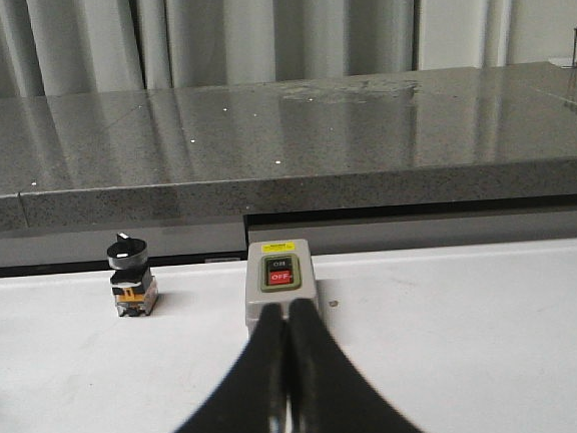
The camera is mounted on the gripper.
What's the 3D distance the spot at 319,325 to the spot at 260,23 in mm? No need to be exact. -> My estimate is 1049 mm.
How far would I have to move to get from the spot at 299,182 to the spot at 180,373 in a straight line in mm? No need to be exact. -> The distance is about 212 mm.
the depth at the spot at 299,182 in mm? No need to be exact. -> Approximately 496 mm.
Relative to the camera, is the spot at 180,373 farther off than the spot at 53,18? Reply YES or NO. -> NO.
